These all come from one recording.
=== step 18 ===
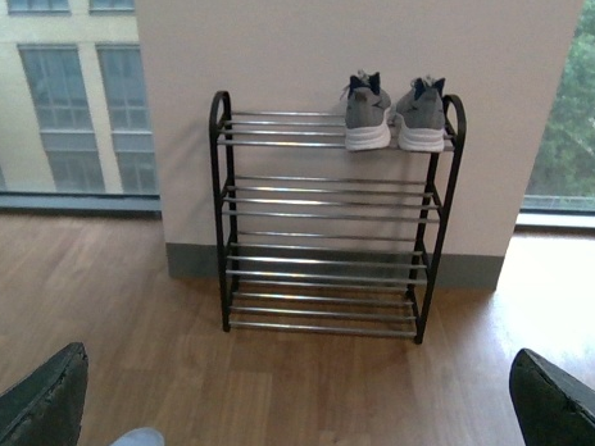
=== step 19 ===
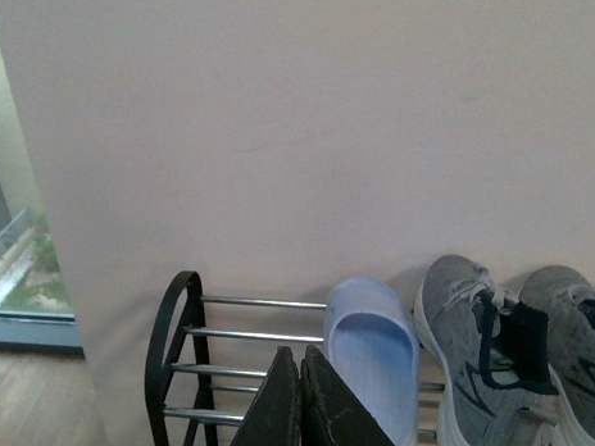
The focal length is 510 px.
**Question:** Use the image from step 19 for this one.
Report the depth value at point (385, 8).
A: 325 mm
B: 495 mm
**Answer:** B

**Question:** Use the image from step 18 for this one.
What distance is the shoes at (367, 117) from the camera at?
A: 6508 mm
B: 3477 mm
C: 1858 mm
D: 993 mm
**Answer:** D

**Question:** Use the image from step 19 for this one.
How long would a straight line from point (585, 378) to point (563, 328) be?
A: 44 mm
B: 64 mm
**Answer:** B

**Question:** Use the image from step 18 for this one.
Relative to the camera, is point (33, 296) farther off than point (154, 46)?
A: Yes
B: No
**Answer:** A

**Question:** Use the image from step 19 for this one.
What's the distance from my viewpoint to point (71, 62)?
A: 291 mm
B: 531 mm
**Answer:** B

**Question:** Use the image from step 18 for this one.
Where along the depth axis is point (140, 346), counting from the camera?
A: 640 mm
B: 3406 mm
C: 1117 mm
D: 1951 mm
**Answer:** C

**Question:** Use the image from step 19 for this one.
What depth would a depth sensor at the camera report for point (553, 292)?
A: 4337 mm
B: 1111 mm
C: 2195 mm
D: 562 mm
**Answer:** D

